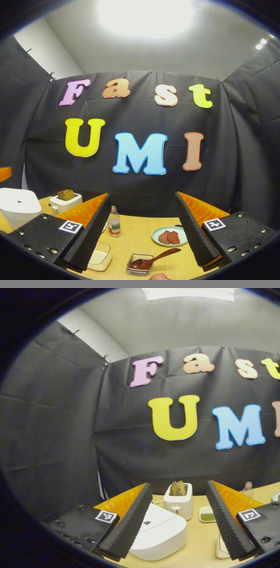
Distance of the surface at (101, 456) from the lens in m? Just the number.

1.038

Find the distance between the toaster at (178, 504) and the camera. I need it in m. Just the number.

0.453

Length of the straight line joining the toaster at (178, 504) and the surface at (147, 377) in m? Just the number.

1.045

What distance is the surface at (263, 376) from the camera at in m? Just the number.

0.518

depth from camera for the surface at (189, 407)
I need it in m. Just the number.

0.765

